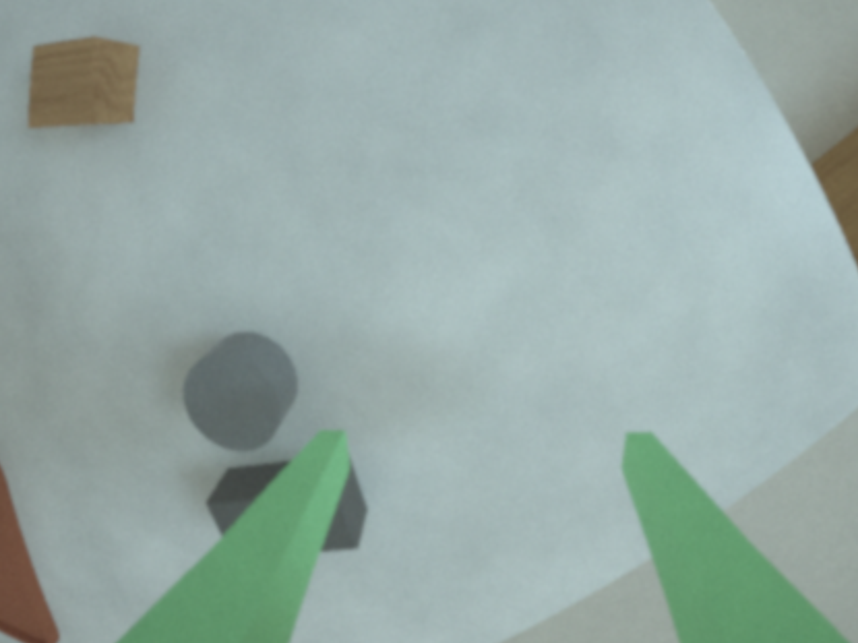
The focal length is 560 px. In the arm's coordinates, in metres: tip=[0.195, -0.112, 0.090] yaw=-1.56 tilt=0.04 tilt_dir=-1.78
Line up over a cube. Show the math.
Cube: at (83, 83)
Going straight down, the gripper lands at: (481, 371)
Gap right in the image: about -0.128 m
Gap up in the image: about 0.111 m
Image right, in the arm's axes = (cos(yaw), sin(yaw)) = (cos(-1.56), sin(-1.56)) = (0.011, -1.000)
Image up, in the arm's axes = (-sin(yaw), cos(yaw)) = (1.000, 0.011)
Move = gap right * image right + gap up * image up = -0.128 * (0.011, -1.000) + 0.111 * (1.000, 0.011) = (0.110, 0.129) m
Target = tip + move = (0.195, -0.112) + (0.110, 0.129) = (0.305, 0.017) m
Distance to move = sqrt(0.110^2 + 0.129^2) = 0.170 m
Lined up already (within 0.02 m)? 0.170 >= 0.02, so no
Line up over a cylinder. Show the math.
Cylinder: at (240, 391)
Going straight down, the gripper lands at: (481, 371)
Gap right in the image: about -0.082 m
Gap up in the image: about 0.003 m
Image right, in the arm's axes = (cos(yaw), sin(yaw)) = (cos(-1.56), sin(-1.56)) = (0.011, -1.000)
Image up, in the arm's axes = (-sin(yaw), cos(yaw)) = (1.000, 0.011)
Move = gap right * image right + gap up * image up = -0.082 * (0.011, -1.000) + 0.003 * (1.000, 0.011) = (0.002, 0.082) m
Target = tip + move = (0.195, -0.112) + (0.002, 0.082) = (0.197, -0.030) m
Distance to move = sqrt(0.002^2 + 0.082^2) = 0.082 m
Lined up already (within 0.02 m)? 0.082 >= 0.02, so no
